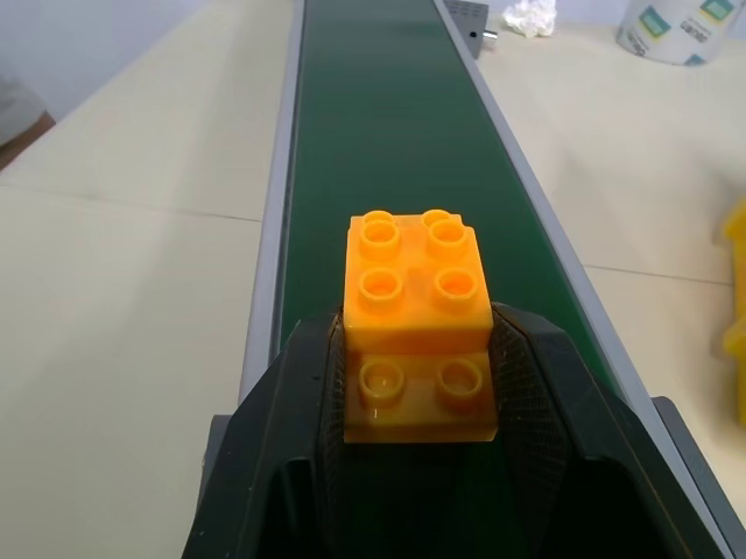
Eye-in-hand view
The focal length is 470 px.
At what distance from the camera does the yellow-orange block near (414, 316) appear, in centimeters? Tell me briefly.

In this image, the depth of the yellow-orange block near (414, 316) is roughly 9.7 cm.

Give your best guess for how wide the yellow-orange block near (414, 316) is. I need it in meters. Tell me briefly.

The span of the yellow-orange block near (414, 316) from edge to edge is 0.030 m.

